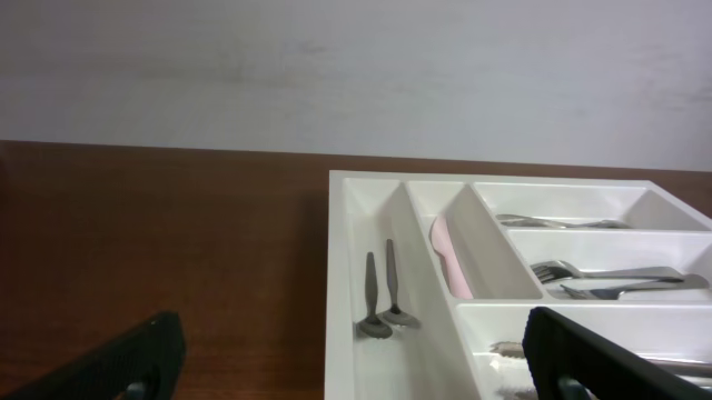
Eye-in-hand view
viewer distance to the metal utensil seen at (x=394, y=316) (centimeters) = 31
the metal utensil seen at (x=394, y=316) left-right relation to gripper = right
